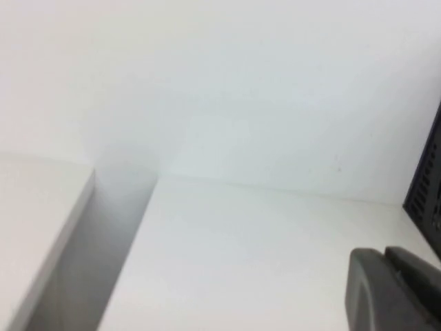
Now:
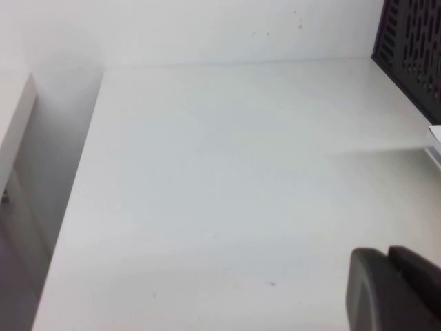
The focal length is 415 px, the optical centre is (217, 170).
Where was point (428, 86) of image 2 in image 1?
out of view
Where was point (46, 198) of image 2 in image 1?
[75, 280]
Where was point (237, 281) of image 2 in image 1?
out of view
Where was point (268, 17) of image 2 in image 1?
[311, 157]
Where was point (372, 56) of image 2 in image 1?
[403, 206]
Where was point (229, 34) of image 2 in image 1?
[274, 165]
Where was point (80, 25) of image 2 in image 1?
[147, 138]
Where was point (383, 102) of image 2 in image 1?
hidden
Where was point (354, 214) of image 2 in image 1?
out of view
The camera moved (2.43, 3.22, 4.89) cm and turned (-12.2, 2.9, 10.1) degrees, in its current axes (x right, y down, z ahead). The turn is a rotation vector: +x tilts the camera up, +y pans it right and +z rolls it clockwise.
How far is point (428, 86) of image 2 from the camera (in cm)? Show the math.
Same point in image 1: out of view, so can't triangulate
Depth ≈ 48.2 cm
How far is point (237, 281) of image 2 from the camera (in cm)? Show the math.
Same point in image 1: out of view, so can't triangulate
Depth ≈ 30.3 cm
